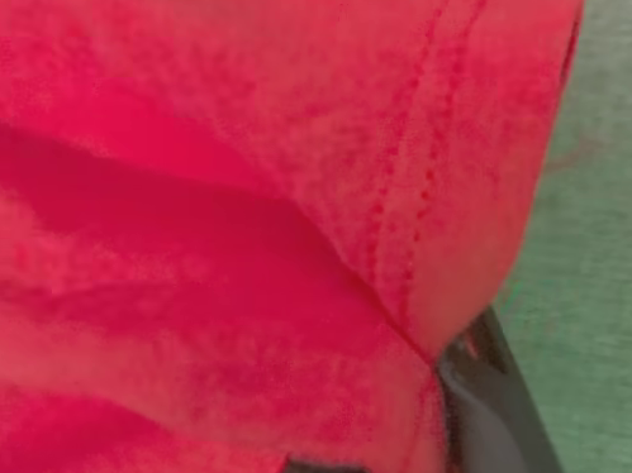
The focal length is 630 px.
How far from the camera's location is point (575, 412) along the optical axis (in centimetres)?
10.8

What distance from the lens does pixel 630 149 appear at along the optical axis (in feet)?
0.319

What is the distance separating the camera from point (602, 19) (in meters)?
0.096

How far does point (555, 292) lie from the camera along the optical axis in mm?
105

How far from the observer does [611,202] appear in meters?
0.100
